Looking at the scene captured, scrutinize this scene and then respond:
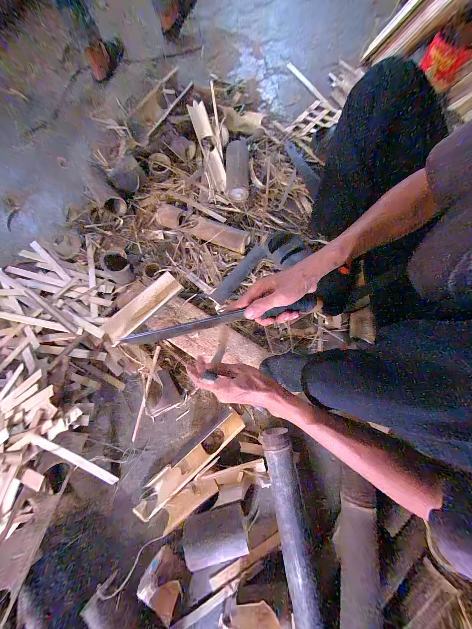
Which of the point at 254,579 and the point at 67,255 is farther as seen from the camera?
the point at 67,255

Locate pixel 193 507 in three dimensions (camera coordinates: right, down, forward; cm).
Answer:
(-9.8, 45.0, 47.4)

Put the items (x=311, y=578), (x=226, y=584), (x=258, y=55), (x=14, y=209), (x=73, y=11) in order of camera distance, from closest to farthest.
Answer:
1. (x=311, y=578)
2. (x=226, y=584)
3. (x=73, y=11)
4. (x=14, y=209)
5. (x=258, y=55)

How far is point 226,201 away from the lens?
2.269 ft

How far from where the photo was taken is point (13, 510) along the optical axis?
1.489 feet

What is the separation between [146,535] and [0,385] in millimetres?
540

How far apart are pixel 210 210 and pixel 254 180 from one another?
0.592ft

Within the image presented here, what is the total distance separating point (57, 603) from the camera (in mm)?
408

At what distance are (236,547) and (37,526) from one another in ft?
1.472

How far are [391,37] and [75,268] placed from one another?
4.543 feet

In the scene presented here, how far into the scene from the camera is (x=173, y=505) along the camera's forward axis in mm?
484

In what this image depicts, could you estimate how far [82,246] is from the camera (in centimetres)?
66.0

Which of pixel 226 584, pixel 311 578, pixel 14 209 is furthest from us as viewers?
pixel 14 209

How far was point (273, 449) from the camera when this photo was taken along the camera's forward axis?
46.5cm

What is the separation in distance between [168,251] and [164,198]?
0.631 ft

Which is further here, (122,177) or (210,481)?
(122,177)

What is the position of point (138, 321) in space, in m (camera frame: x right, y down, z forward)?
(-0.267, 0.018, 0.554)

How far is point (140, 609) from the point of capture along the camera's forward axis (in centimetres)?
40.5

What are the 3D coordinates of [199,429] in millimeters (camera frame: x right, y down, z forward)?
(-97, 305, 538)

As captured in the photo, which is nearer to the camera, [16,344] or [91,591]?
[91,591]

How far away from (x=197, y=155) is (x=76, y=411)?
0.839 meters

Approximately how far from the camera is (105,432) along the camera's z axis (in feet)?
1.755

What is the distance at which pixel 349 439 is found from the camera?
279mm
